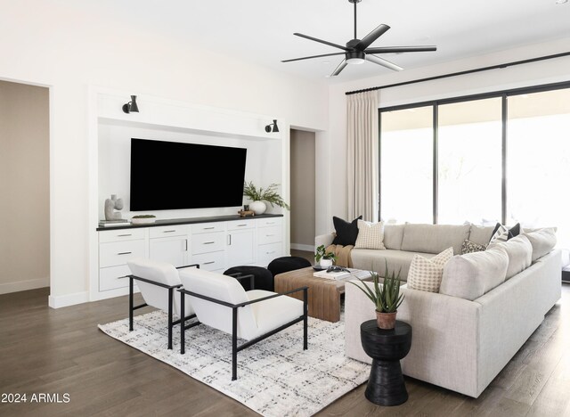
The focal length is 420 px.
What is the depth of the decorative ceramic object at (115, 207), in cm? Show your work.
Edge pixels: (113, 194), (113, 220)
Physical span ~ 32.6 cm
Span in the image = 220 - 194 = 26 px
Distance = focal length * physical span / span in the image = 420 * 32.6 / 26 = 526.6 cm
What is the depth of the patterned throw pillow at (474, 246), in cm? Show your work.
Edge pixels: (461, 250), (486, 246)
Physical span ~ 30.1 cm
Span in the image = sqrt((486 - 461)**2 + (250 - 246)**2) = 25 px
Distance = focal length * physical span / span in the image = 420 * 30.1 / 25 = 505.7 cm
